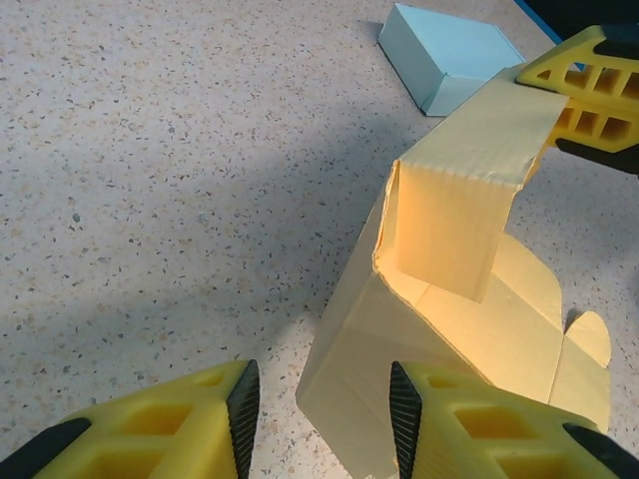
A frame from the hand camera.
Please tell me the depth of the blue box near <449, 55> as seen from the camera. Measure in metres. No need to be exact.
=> About 0.36 metres
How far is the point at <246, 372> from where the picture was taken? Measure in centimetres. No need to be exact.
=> About 8 centimetres
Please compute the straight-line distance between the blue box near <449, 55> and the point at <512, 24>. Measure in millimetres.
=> About 340 millimetres
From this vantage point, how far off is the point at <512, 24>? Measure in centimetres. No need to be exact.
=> About 60 centimetres
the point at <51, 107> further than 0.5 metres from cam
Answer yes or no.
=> No
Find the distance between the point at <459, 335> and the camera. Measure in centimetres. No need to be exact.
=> About 26 centimetres
